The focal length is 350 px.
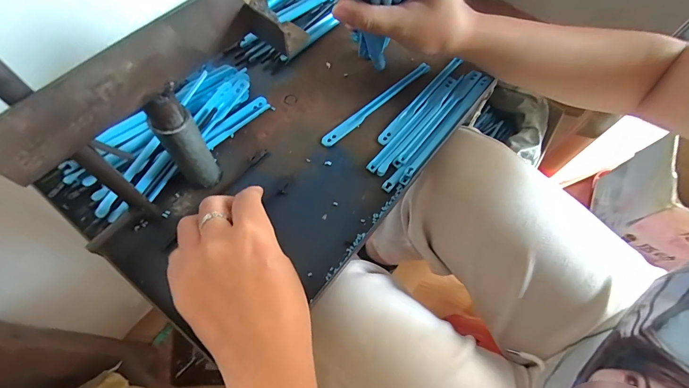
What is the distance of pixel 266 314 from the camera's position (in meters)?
0.195

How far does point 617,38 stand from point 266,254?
35.3 cm

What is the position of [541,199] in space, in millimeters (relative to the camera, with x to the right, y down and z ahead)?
(200, 6, 354)

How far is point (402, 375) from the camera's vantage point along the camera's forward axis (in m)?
0.320

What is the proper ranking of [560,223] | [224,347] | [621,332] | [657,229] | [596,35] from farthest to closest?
[657,229], [560,223], [596,35], [621,332], [224,347]

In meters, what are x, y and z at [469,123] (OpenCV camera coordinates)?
(0.155, -0.087, 0.434)

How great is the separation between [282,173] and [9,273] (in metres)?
0.584

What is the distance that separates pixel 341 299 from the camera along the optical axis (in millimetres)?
339

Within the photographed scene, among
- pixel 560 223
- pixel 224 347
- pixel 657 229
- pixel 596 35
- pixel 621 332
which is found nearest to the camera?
pixel 224 347

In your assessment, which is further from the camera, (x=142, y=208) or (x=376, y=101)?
(x=376, y=101)

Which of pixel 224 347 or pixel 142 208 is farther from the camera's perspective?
pixel 142 208

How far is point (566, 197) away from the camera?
0.367 metres

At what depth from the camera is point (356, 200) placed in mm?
293

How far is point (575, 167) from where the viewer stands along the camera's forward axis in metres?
1.005

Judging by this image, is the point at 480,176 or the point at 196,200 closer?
the point at 196,200

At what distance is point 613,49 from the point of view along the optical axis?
1.009 ft

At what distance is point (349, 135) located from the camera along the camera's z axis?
321mm

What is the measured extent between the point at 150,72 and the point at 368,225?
18.2 cm

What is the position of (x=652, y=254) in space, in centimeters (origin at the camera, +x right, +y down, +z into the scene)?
(50.9, 10.0, 57.7)

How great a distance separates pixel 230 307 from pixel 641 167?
2.331 ft

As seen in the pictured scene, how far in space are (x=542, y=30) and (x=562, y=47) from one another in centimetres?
2.3

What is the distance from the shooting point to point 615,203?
0.615 m

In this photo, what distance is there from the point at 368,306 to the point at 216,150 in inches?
8.06
